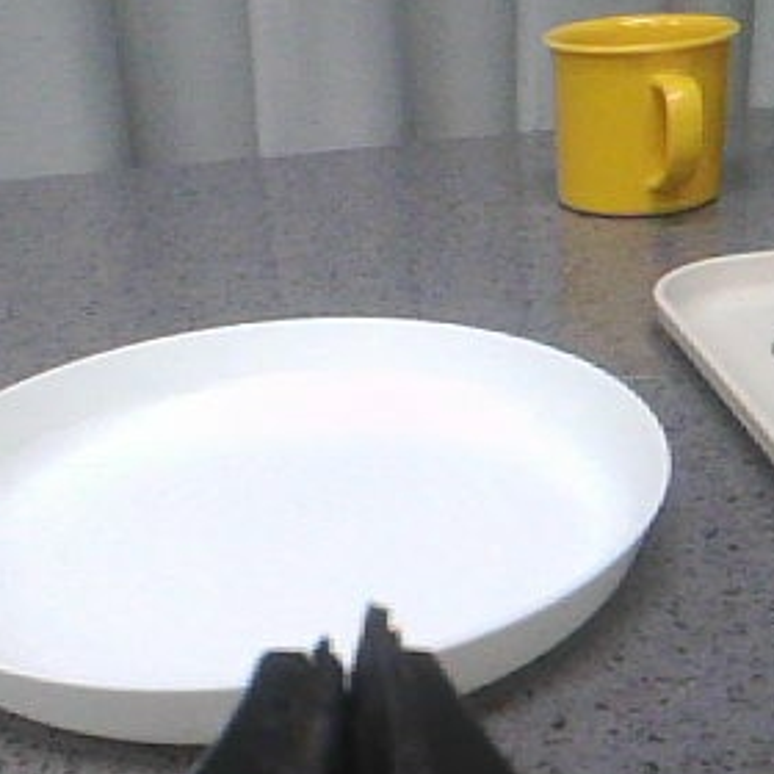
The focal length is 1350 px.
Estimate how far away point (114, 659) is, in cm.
27.9
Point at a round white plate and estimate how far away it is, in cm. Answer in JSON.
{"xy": [164, 512], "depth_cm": 34.0}
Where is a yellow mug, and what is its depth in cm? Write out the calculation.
Pixel: (637, 78)
Edges: (557, 114), (725, 114)
Apparent size = 725 − 557 = 168 px
Physical size ≈ 6.5 cm
Distance from the camera = focal length × physical size / apparent size = 1350 × 6.5 / 168 = 52.2 cm
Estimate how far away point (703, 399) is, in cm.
37.6
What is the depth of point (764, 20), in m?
0.69
